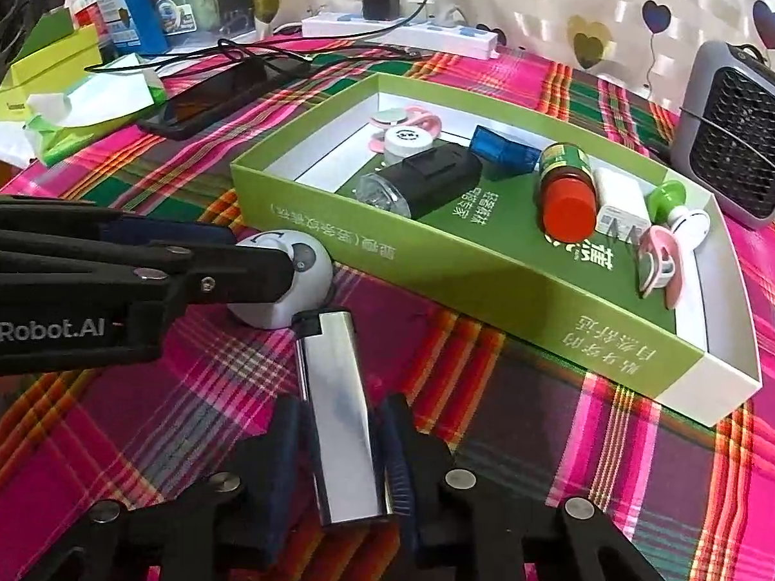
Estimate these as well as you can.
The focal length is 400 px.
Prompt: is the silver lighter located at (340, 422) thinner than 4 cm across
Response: yes

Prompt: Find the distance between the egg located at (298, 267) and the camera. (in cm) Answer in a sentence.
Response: From where the picture was taken, the egg located at (298, 267) is about 14.6 cm away.

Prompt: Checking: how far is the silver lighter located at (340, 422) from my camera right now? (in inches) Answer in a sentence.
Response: From the viewpoint of this photo, the silver lighter located at (340, 422) is 4.4 in away.

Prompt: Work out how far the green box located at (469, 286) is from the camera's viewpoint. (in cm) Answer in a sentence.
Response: The z-distance from the camera to the green box located at (469, 286) is 13.6 cm.

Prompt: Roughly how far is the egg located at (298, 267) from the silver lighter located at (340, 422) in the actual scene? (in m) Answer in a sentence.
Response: Measured point to point, the egg located at (298, 267) and the silver lighter located at (340, 422) are 0.061 m apart.

